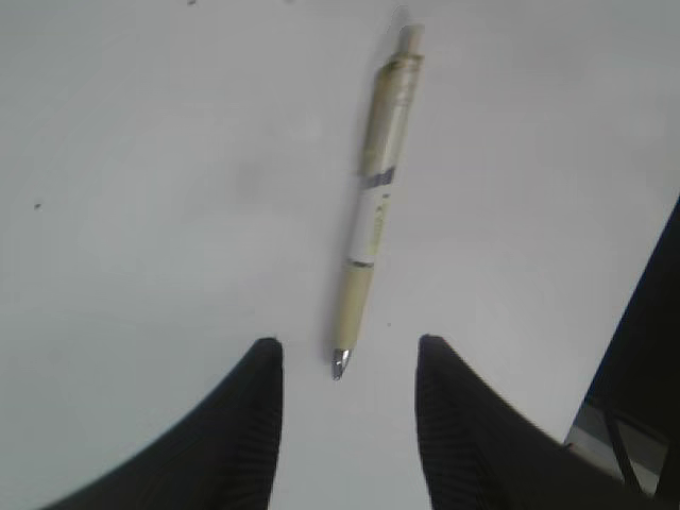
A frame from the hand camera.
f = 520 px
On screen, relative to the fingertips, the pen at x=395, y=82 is higher.
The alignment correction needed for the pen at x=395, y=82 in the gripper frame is 0.018 m right and 0.056 m up.
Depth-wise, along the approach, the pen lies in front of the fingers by 0.109 m.
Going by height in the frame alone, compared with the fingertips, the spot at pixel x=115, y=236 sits higher.
